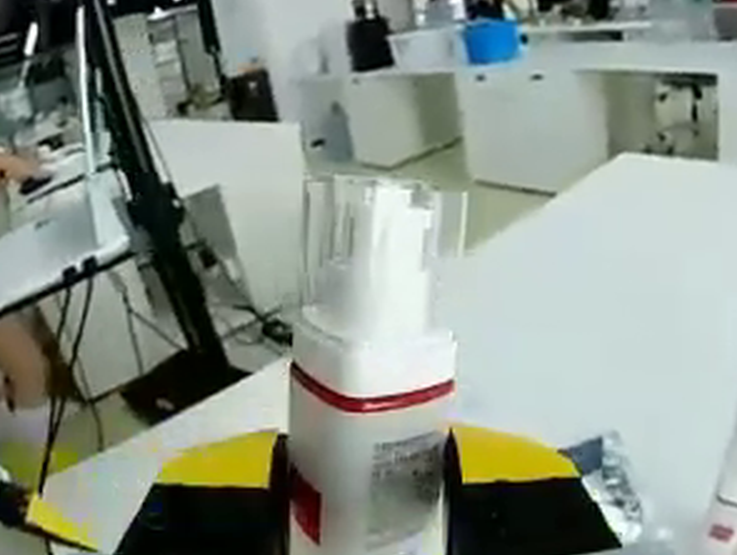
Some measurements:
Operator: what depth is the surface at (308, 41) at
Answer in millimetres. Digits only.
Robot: 4287
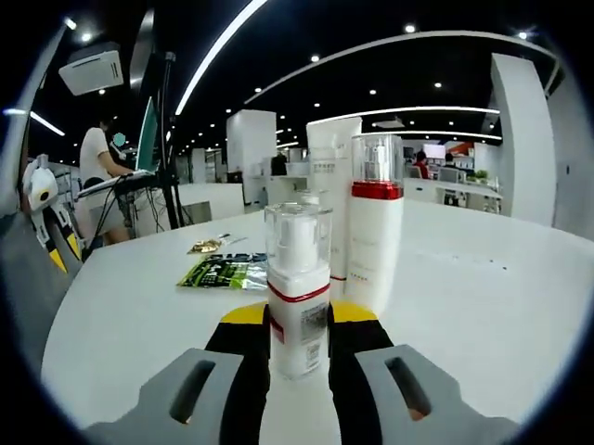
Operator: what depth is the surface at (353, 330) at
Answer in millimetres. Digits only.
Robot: 75
